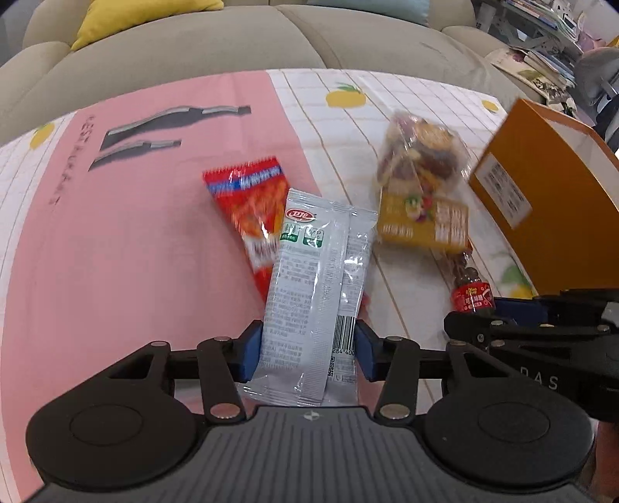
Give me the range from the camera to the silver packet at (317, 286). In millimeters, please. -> 151
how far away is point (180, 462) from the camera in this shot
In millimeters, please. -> 42
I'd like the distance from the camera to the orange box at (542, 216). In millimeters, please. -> 190
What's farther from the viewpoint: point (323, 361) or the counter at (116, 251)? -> counter at (116, 251)
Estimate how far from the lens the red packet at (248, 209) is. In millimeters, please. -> 194
